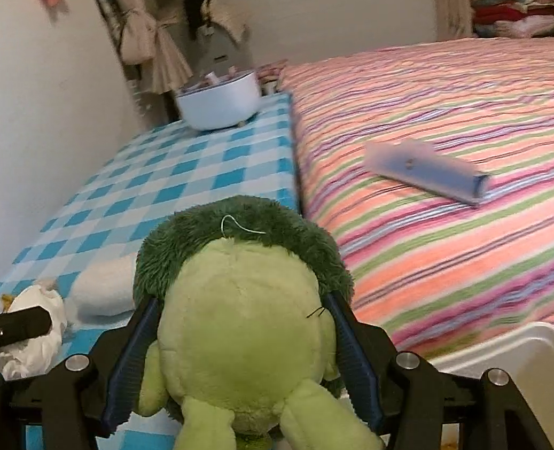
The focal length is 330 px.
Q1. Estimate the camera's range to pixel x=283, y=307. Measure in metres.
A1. Close to 0.095 m.

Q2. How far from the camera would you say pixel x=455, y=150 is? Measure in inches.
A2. 15.7 in or so.

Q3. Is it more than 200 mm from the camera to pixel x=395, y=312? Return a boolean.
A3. true

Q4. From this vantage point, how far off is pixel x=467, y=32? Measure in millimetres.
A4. Somewhere near 1929 mm.

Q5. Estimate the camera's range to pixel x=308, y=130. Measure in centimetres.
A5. Looks like 65.7 cm.

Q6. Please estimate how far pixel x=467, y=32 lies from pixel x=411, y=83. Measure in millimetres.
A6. Around 2034 mm, point to point.

